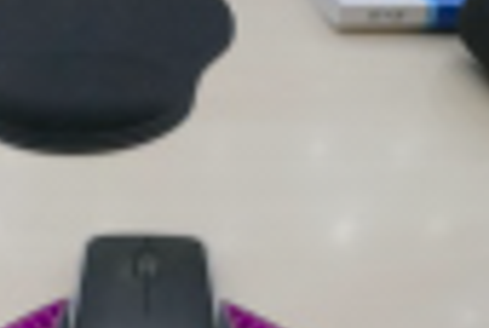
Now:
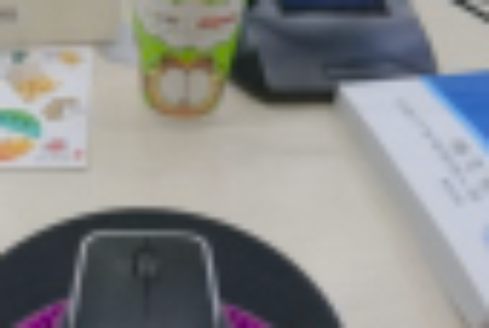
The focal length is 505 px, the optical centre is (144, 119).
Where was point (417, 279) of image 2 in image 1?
[297, 2]
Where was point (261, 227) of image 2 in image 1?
out of view
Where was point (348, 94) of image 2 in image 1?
out of view
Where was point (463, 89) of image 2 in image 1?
out of view
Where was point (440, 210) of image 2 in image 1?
out of view
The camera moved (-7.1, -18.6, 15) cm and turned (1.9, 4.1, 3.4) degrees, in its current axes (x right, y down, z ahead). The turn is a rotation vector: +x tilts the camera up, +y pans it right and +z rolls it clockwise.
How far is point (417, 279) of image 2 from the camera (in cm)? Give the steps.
In image 1: (297, 2)
Lens distortion: too large to triangulate
Estimated depth ≈ 26.0 cm
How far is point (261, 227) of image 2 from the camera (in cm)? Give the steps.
In image 1: out of view, so can't triangulate
Estimated depth ≈ 29.2 cm
